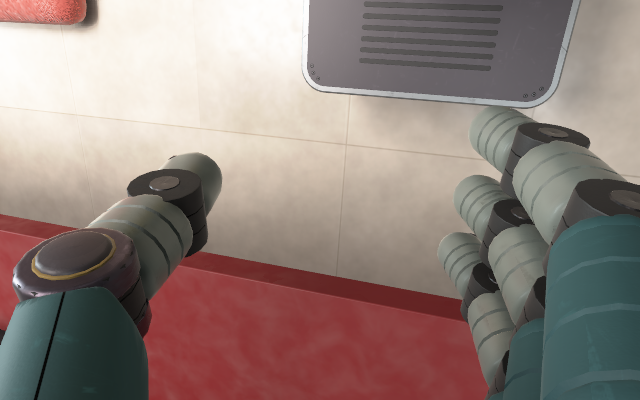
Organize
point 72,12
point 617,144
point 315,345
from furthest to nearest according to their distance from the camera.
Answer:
point 72,12 → point 617,144 → point 315,345

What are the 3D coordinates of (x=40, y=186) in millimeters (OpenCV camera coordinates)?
(-1137, -55, 1601)

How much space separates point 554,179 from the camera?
126mm

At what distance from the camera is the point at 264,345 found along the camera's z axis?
1.762ft

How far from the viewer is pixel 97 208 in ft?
5.13

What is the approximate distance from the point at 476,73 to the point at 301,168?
2.061 feet

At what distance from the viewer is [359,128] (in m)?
1.19

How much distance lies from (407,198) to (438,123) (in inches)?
9.66

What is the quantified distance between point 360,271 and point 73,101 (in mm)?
1192

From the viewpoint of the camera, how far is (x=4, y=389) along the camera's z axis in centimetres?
8.7

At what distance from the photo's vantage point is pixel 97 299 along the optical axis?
11.1 centimetres

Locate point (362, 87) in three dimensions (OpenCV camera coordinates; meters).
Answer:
(0.094, -0.250, 0.874)

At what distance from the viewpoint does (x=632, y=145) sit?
3.352 ft

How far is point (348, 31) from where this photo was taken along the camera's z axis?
0.84m

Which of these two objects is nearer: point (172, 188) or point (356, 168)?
point (172, 188)

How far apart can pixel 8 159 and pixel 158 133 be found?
736 millimetres

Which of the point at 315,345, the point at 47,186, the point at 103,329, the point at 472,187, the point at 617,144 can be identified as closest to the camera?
the point at 103,329

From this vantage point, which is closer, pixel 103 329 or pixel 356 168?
pixel 103 329

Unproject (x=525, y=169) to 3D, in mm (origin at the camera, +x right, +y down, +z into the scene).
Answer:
(74, -11, 142)

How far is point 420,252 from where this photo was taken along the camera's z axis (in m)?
1.28

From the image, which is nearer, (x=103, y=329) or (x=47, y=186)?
(x=103, y=329)

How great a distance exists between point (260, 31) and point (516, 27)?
70.5 centimetres

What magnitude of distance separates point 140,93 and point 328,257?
2.795 ft
